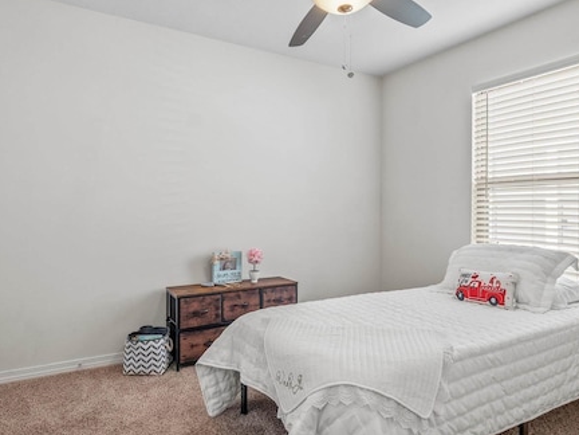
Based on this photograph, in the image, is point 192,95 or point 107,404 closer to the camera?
point 107,404

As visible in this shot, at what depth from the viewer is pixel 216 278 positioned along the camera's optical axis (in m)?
3.40

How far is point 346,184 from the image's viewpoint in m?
4.31

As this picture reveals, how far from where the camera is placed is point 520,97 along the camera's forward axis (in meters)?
3.24

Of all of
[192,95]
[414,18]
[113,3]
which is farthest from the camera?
[192,95]

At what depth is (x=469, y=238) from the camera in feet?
11.8

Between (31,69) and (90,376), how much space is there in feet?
7.08

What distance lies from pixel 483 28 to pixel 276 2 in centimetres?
167

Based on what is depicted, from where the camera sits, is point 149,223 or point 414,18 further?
point 149,223

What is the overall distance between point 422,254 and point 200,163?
2250 millimetres

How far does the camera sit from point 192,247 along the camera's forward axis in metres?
3.42

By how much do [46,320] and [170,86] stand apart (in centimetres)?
197

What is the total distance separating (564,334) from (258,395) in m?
1.76

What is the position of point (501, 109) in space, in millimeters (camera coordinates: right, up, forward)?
(1691, 863, 3376)

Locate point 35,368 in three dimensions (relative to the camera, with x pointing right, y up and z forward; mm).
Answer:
(-1762, -1044, 2847)

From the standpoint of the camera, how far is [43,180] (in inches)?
112

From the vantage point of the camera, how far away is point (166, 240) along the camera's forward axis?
130 inches

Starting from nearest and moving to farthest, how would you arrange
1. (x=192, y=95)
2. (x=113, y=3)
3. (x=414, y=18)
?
(x=414, y=18), (x=113, y=3), (x=192, y=95)

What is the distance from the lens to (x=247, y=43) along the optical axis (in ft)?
11.8

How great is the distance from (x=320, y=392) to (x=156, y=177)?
2263 millimetres

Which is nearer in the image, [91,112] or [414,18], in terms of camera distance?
[414,18]

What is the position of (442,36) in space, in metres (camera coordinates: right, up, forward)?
(1.26, 1.49, 3.47)

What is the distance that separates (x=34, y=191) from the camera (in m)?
2.82
